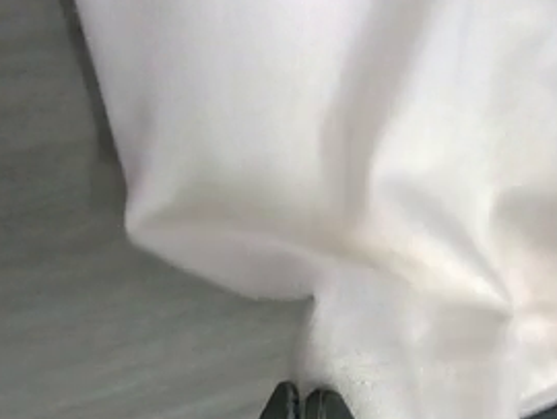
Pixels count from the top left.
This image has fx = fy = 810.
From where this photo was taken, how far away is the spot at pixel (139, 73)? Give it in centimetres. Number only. 14.9
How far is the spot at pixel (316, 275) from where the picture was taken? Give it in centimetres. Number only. 16.9
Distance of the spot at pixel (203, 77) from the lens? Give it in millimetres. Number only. 152
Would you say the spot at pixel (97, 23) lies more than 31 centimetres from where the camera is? No.
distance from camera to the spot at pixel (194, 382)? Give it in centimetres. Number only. 19.4
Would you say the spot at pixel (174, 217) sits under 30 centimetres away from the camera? Yes.
